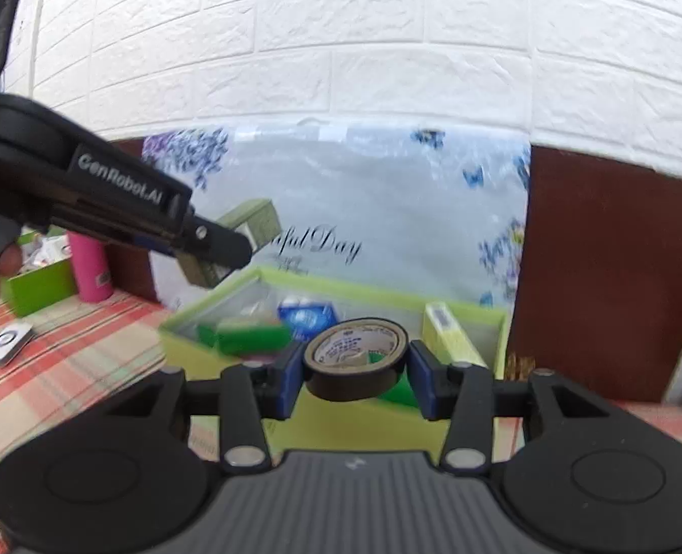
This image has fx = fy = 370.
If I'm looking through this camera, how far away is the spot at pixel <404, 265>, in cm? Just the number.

36.2

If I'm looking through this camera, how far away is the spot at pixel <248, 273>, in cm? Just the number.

41.7

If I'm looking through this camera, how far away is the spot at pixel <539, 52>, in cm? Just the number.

26.4

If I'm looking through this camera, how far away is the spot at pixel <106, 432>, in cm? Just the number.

5.7

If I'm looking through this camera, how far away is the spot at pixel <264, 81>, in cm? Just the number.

38.1

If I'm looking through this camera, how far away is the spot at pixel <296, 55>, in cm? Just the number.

35.6

